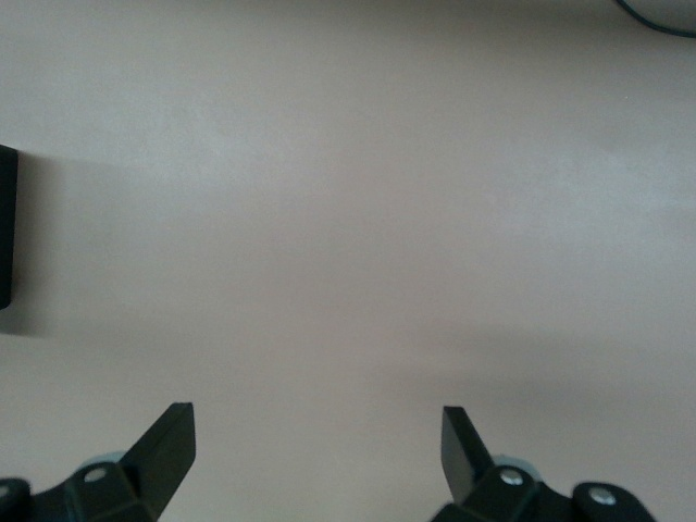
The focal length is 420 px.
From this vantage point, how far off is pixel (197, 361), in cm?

About 59.3 centimeters

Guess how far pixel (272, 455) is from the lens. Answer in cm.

About 60.5 centimeters

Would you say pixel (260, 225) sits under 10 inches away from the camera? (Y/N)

N

